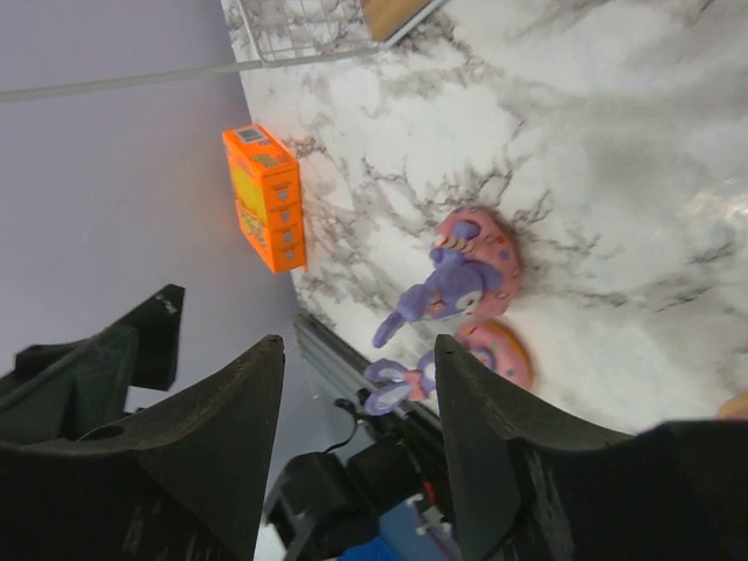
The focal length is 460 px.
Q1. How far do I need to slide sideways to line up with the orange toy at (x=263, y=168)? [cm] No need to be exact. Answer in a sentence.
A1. Centering the tool tip on the orange toy at (x=263, y=168) calls for a sideways translation of 10 centimetres to the left.

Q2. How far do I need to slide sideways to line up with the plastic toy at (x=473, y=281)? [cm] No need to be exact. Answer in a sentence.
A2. Centering the tool tip on the plastic toy at (x=473, y=281) calls for a sideways translation of 6 centimetres to the right.

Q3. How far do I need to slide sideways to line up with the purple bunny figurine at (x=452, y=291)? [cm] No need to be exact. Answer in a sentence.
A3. Centering the tool tip on the purple bunny figurine at (x=452, y=291) calls for a sideways translation of 4 centimetres to the right.

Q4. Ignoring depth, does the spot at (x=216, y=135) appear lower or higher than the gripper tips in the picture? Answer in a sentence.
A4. In the picture, the spot at (x=216, y=135) appears higher than the gripper tips.

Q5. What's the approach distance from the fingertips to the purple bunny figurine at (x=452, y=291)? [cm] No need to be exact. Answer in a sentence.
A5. Along the tool axis, the purple bunny figurine at (x=452, y=291) sits beyond the tool tip by 6 centimetres.

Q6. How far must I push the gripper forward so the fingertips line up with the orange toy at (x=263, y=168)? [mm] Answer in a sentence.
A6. The remaining forward travel before the fingers are even with the orange toy at (x=263, y=168) is 294 millimetres.

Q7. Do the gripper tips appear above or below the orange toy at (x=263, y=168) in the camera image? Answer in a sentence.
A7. The gripper tips appear below the orange toy at (x=263, y=168) in the camera image.

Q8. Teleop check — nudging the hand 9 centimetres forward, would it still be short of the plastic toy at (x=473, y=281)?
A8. No

